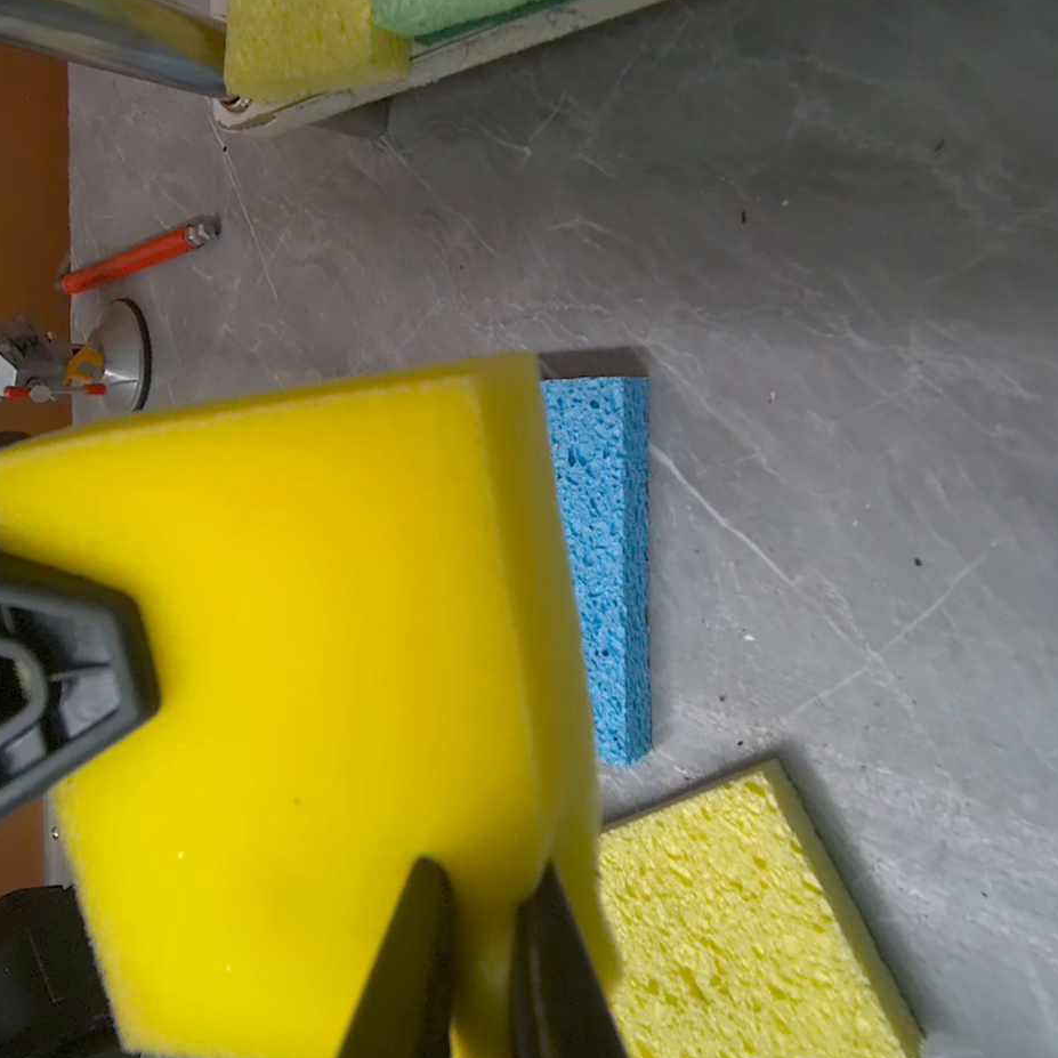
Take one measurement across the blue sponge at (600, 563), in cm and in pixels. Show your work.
True size ≈ 12.0 cm
Edges: (594, 378), (607, 764)
Apparent size = √((607 - 594)² + (764 - 378)²) = 386 px
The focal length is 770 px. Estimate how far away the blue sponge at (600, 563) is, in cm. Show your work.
Distance from the camera = focal length × true size / apparent size = 770 × 12.0 / 386 = 23.9 cm
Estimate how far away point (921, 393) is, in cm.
20.2
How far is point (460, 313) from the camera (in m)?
0.312
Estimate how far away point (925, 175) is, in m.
0.199
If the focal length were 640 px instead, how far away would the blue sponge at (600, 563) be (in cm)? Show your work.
Distance from the camera = focal length × true size / apparent size = 640 × 12.0 / 386 = 19.9 cm
